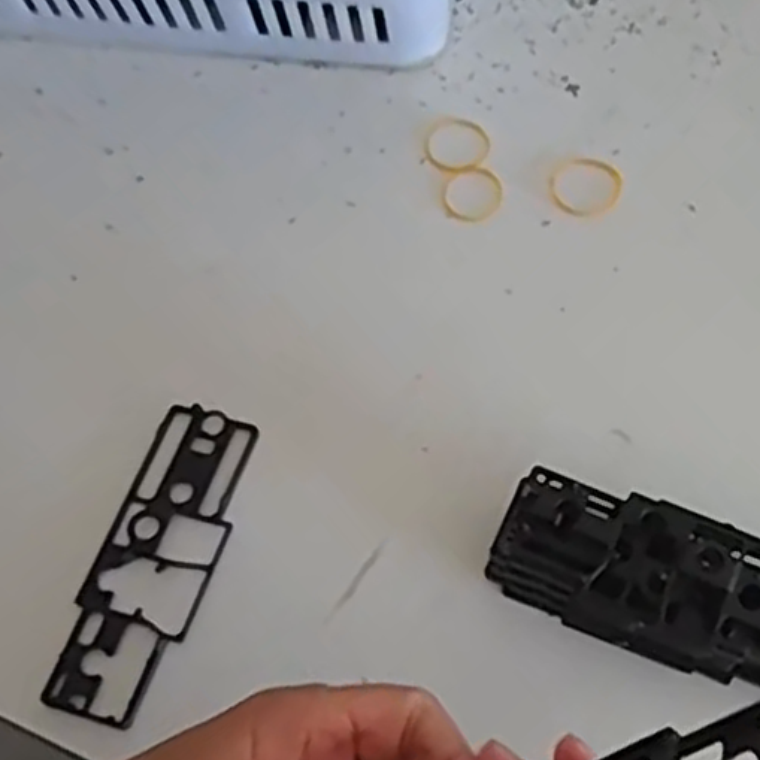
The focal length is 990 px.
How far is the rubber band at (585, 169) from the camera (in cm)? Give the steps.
Edge pixels: (547, 186), (624, 186)
True size ≈ 3.6 cm
Apparent size = 624 - 547 = 77 px
Distance from the camera = focal length * true size / apparent size = 990 * 3.6 / 77 = 46.3 cm
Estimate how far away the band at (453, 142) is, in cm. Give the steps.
Edge pixels: (423, 145), (491, 145)
True size ≈ 3.2 cm
Apparent size = 491 - 423 = 68 px
Distance from the camera = focal length * true size / apparent size = 990 * 3.2 / 68 = 46.6 cm
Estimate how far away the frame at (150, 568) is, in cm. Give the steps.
Edge pixels: (220, 410), (83, 720)
True size ≈ 12.8 cm
Apparent size = sqrt((220 - 83)^2 + (720 - 410)^2) = 339 px
Distance from the camera = focal length * true size / apparent size = 990 * 12.8 / 339 = 37.4 cm
